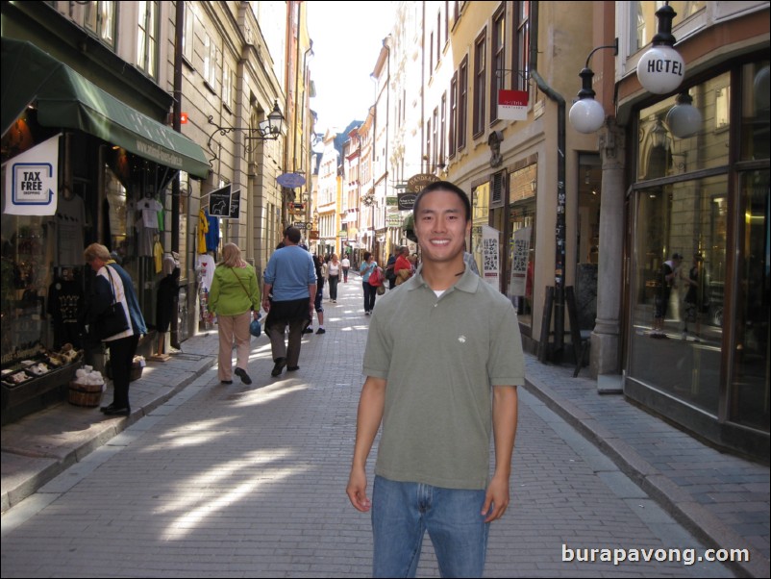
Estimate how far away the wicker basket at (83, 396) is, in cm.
764.1
